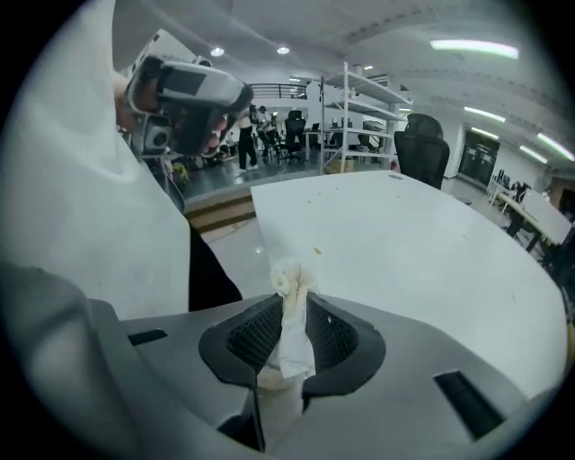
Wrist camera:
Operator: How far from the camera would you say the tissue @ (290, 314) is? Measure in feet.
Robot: Around 0.3ft.
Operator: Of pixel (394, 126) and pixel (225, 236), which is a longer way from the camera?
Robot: Pixel (394, 126).
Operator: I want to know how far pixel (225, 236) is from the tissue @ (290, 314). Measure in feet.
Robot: Around 5.3ft.
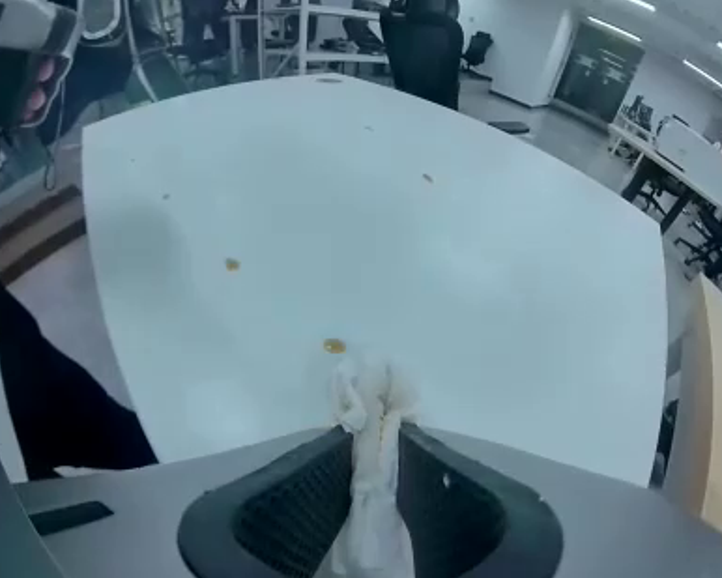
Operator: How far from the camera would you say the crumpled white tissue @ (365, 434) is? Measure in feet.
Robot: Around 0.4ft.
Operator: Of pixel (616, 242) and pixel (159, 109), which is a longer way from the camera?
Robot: Pixel (159, 109).
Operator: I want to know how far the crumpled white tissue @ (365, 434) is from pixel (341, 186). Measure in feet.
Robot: Around 0.7ft.
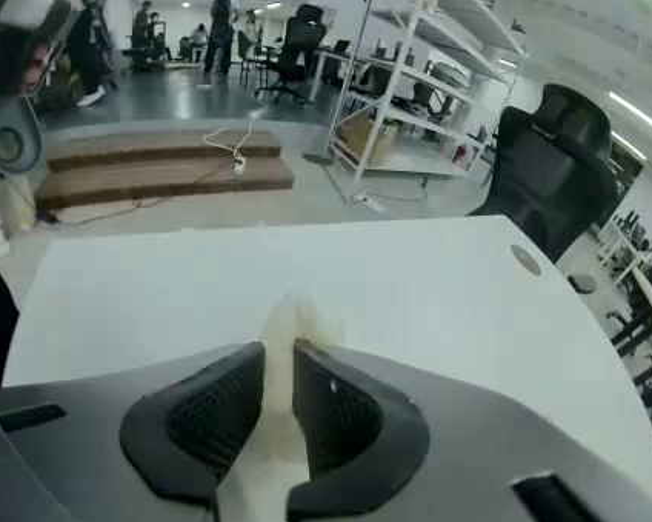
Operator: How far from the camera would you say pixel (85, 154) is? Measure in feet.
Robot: Around 3.1ft.
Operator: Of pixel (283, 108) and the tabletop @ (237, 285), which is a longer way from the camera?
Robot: Pixel (283, 108).
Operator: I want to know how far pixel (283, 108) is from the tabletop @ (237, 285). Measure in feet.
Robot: Around 9.3ft.
